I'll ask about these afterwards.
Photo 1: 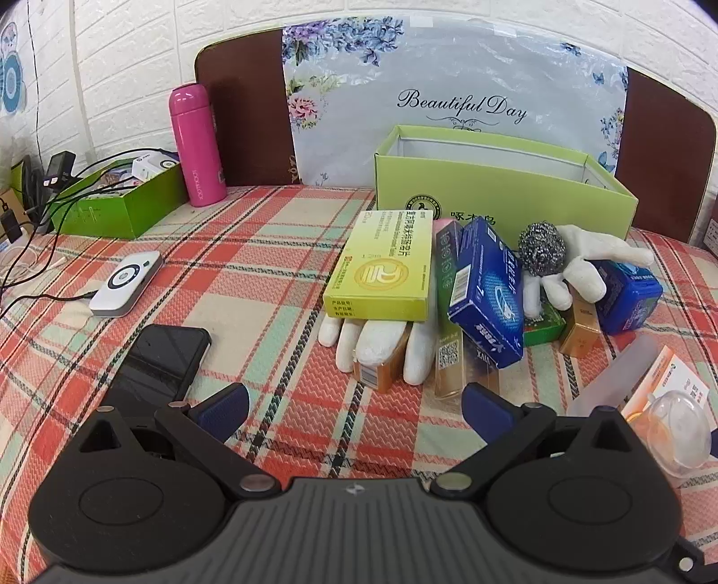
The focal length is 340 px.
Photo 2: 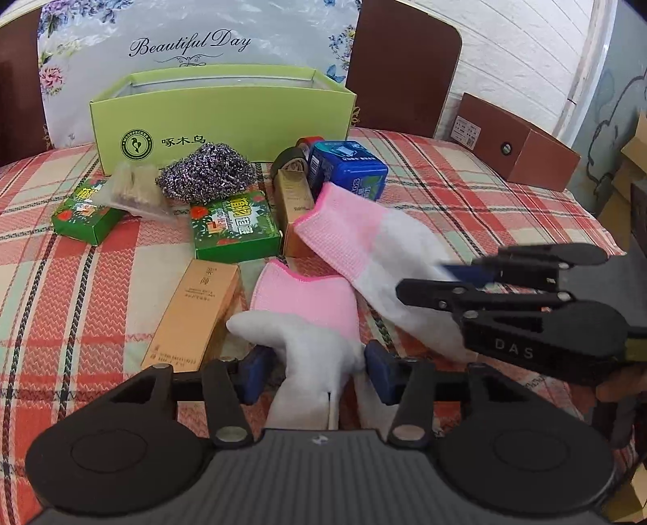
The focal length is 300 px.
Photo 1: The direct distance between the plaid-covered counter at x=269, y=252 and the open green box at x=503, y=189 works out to 0.241m.
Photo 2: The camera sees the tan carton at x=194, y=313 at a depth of 0.149m.
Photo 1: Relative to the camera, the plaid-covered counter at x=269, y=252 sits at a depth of 0.338m.
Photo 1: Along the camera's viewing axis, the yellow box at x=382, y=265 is 0.226m out.
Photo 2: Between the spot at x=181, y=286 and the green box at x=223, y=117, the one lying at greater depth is the green box at x=223, y=117.
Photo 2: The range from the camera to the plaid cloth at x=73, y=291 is 0.163m.
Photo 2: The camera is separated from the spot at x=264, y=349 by 0.130m.
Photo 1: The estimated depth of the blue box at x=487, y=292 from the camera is 0.188m.
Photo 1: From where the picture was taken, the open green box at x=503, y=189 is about 0.278m away.
